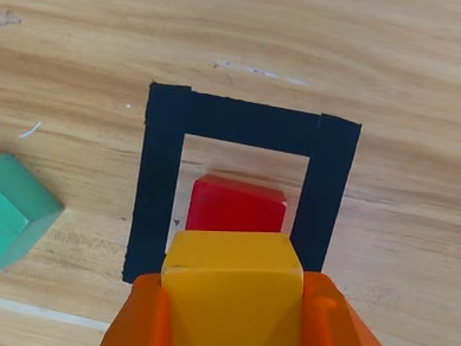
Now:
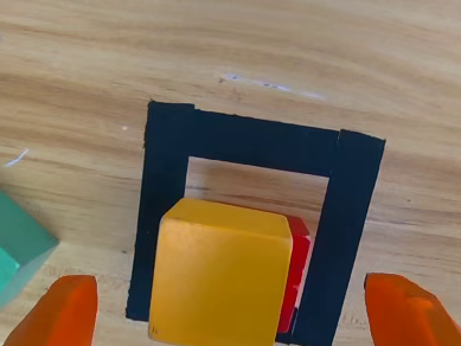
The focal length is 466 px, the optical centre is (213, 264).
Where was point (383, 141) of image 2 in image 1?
[359, 126]
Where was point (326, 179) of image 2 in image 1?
[307, 158]
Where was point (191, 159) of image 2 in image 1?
[186, 136]
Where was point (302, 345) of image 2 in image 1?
hidden
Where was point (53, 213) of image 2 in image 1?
[61, 181]
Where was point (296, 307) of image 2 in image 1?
hidden
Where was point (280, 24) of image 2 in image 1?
[269, 17]
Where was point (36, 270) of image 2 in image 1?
[42, 234]
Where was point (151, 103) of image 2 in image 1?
[152, 84]
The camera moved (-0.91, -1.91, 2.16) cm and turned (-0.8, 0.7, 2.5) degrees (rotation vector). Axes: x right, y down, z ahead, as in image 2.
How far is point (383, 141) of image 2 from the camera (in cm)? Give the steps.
Match in image 1: (359, 126)
Lens distortion: small
With the camera's turn undone = (359, 126) rotated by (0.8, -0.7, -2.5) degrees = (347, 113)
Shift in x = 347 − 383 = -36 px
Pixels from centre = 347 − 213 = 134 px
Depth = (focal length × move right − pixels from centre × move ahead) ÷ shift = (466 × (-0.91) − 134 × 2.16) ÷ (-36) = (-424.06 − 289.44) ÷ (-36) = -713.5 ÷ (-36) = 19.8 cm
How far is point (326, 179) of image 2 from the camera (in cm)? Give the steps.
Match in image 1: (307, 158)
Lens distortion: small
With the camera's turn undone = (307, 158) rotated by (0.8, -0.7, -2.5) degrees = (297, 148)
Shift in y = 148 − 179 = -31 px
Pixels from centre = 148 − 264 = -116 px
Depth = (focal length × move down − pixels from centre × move ahead) ÷ shift = (466 × (-1.91) − (-116) × 2.16) ÷ (-31) = (-890.06 − (-250.56)) ÷ (-31) = -639.5 ÷ (-31) = 20.6 cm
